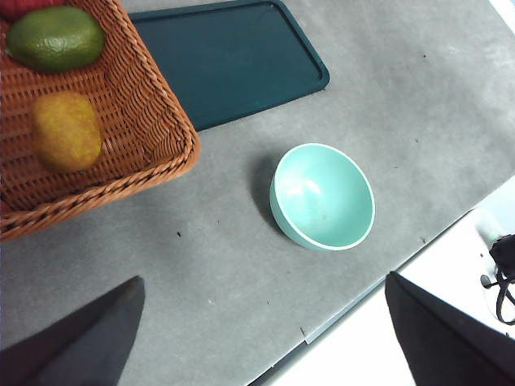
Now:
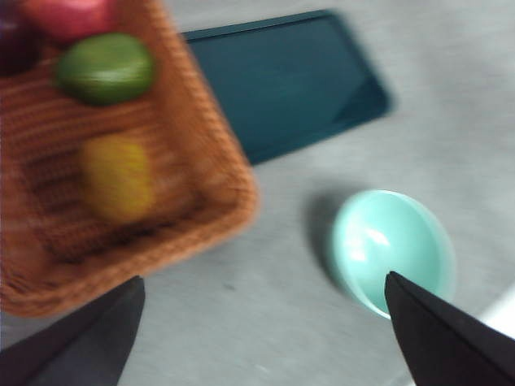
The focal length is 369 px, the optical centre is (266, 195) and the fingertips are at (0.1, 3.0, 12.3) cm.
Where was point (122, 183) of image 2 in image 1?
[71, 131]
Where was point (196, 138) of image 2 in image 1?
[143, 99]
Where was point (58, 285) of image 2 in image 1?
[10, 216]
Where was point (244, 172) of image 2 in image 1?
[187, 125]
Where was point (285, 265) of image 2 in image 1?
[230, 215]
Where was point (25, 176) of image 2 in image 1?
out of view
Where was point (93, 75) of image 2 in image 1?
[44, 40]
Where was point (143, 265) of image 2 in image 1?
[91, 199]
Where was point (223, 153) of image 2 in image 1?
[168, 109]
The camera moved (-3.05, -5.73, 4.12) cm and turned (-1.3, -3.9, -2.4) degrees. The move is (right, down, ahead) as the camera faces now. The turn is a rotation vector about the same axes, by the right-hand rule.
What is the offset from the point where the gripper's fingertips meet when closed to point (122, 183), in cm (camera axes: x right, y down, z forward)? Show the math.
Same point in image 1: (71, 131)
Lens distortion: small
Without the rotation = (71, 131) rotated by (1.3, 3.9, 2.4) degrees = (104, 117)
Parallax in y = 117 - 183 = -66 px
Pixels from centre = 117 - 195 = -78 px
Depth = (focal length × move down - pixels from centre × move ahead) / parallax = (369 × (-5.73) - (-78) × 4.12) / (-66) = (-2114.37 - (-321.36)) / (-66) = -1793.01 / (-66) = 27.2 cm
Right of the camera = (x - centre x) × depth / focal length = (122 - 266) × 27.2 / 369 = -10.6 cm
Down from the camera = (y - centre y) × depth / focal length = (183 - 195) × 27.2 / 369 = -0.9 cm
Offset = (right, down, depth) - fingertips = (-10.6, -0.9, 27.2) - (0.1, 3.0, 12.3) = (-10.7, -3.9, 14.9) cm
Is that point where the fingertips would close? no
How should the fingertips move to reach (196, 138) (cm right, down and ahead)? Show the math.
Same point in image 1: (143, 99)
Lens distortion: small
Without the rotation = (143, 99) rotated by (1.3, 3.9, 2.4) degrees = (174, 87)
Parallax in y = 87 - 138 = -51 px
Pixels from centre = 87 - 195 = -108 px
Depth = (focal length × move down - pixels from centre × move ahead) / parallax = (369 × (-5.73) - (-108) × 4.12) / (-51) = (-2114.37 - (-444.96)) / (-51) = -1669.41 / (-51) = 32.7 cm
Right of the camera = (x - centre x) × depth / focal length = (196 - 266) × 32.7 / 369 = -6.2 cm
Down from the camera = (y - centre y) × depth / focal length = (138 - 195) × 32.7 / 369 = -5.1 cm
Offset = (right, down, depth) - fingertips = (-6.2, -5.1, 32.7) - (0.1, 3.0, 12.3) = (-6.3, -8.1, 20.4) cm
Is that point where the fingertips would close? no
